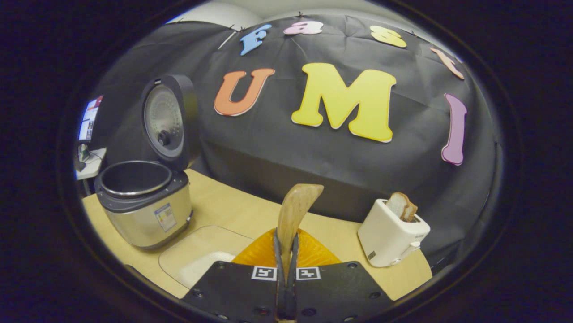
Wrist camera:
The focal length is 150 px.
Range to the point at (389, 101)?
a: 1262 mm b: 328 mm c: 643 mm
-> b
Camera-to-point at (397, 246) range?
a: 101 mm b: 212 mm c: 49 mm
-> b
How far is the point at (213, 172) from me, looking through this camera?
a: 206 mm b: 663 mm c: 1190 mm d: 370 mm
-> b
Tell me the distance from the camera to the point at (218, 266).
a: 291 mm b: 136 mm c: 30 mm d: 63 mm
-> d
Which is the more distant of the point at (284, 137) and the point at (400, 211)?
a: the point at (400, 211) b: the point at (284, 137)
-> b
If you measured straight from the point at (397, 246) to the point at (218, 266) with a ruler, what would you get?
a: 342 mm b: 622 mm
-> a
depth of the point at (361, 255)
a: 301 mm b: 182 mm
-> a
